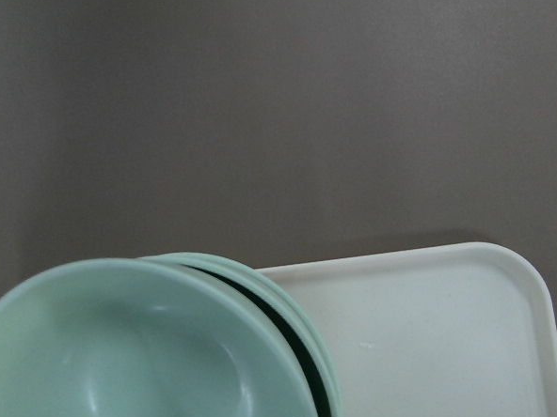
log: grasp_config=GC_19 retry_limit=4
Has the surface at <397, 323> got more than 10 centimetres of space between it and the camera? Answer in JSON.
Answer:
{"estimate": true}
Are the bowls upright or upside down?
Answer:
The bowls are upright.
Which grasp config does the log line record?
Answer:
The log line records grasp config GC_19.
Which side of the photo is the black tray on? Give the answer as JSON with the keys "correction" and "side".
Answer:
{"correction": "The tray is white, not black.", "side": "right"}
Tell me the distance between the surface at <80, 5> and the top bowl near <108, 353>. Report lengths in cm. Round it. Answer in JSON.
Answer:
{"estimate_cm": 21}
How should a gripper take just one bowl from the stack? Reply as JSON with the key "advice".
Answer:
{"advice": "Grip only the rim of the uppermost bowl and lift it slowly, so the one beneath stays in place."}
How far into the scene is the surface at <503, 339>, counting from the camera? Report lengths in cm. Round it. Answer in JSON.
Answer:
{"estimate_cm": 22}
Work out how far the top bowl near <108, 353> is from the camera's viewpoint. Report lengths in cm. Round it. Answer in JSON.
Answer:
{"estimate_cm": 20}
